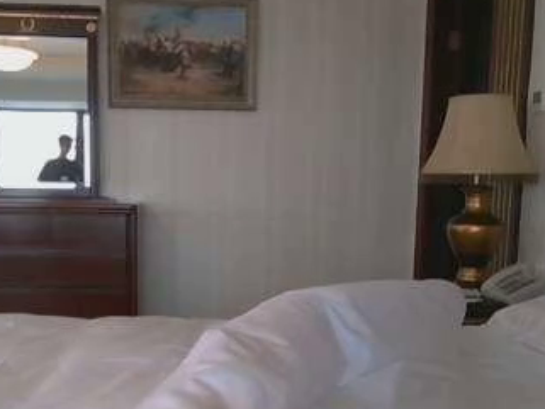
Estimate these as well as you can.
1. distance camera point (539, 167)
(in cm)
258.1 cm
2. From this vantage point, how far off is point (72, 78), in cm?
359.0 cm
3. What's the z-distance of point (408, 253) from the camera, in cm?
390.1 cm
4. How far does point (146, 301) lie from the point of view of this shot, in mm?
3708 mm
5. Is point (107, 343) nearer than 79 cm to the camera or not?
No
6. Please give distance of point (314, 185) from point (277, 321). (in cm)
325.0 cm
